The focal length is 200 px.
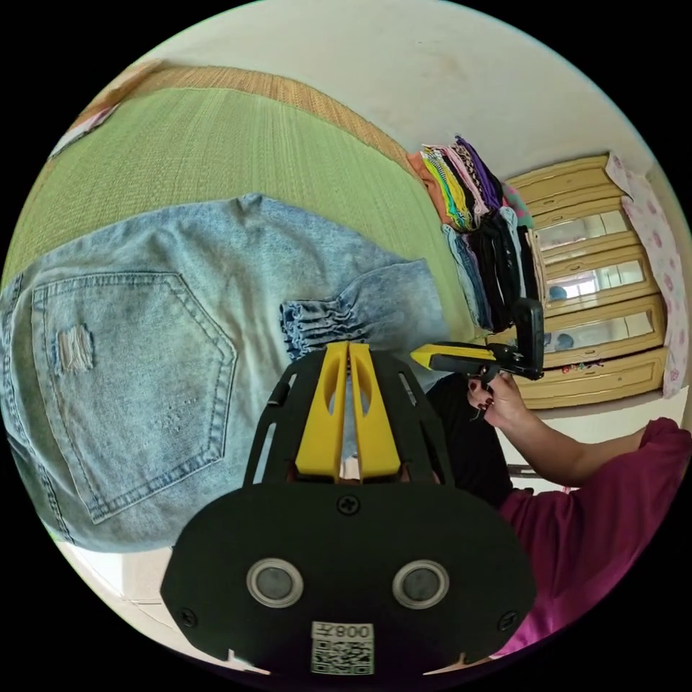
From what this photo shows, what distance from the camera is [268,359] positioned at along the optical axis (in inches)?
13.23

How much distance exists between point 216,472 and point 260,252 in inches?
15.47

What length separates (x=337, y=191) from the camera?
533 mm

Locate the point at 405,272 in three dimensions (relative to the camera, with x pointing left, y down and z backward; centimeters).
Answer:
(-17.9, -25.4, -59.6)

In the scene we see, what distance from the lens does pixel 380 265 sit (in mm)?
565

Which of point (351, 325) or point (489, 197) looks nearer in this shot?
point (351, 325)

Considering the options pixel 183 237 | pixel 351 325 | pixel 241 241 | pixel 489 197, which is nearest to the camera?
pixel 183 237

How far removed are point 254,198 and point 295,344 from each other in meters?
0.314

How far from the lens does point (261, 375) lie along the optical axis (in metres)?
0.321

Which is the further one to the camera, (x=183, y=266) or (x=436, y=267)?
(x=436, y=267)

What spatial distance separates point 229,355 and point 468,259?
4.548 ft

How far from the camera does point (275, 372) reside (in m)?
0.337

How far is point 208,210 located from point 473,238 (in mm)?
1367

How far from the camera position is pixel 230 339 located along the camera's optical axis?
0.296m

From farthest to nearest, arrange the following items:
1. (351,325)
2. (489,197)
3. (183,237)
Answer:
1. (489,197)
2. (351,325)
3. (183,237)

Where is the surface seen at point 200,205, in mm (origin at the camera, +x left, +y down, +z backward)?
(255, -256, -235)

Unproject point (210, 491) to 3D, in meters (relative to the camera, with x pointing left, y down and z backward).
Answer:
(0.212, 0.211, -0.225)

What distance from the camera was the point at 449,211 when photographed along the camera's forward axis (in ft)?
3.682

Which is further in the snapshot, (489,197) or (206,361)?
(489,197)

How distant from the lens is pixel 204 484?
22.1 cm

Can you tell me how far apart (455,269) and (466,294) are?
177mm

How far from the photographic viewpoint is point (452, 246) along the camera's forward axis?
1.122 meters

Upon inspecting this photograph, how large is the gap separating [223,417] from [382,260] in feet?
1.867
